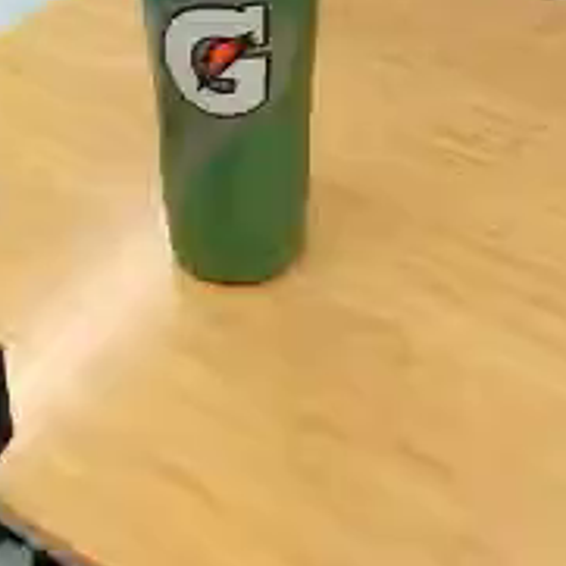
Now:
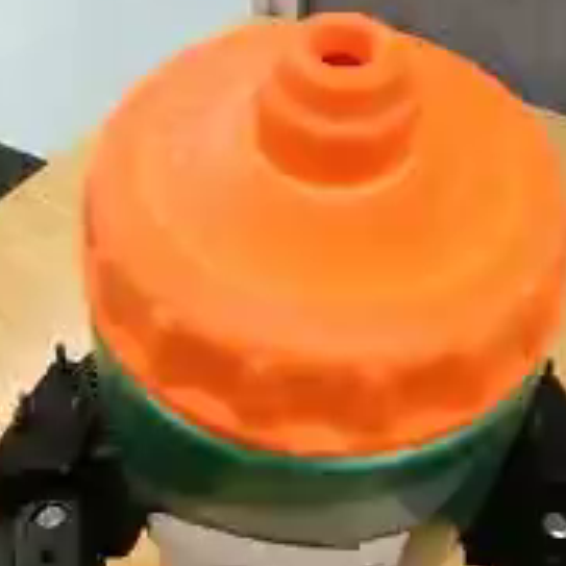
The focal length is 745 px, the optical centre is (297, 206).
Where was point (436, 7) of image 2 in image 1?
out of view
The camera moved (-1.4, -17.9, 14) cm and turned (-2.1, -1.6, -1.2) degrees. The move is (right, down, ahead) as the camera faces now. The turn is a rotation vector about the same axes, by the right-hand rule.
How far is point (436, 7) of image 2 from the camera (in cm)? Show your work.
In image 1: out of view, so can't triangulate
Depth by eye: about 58.6 cm
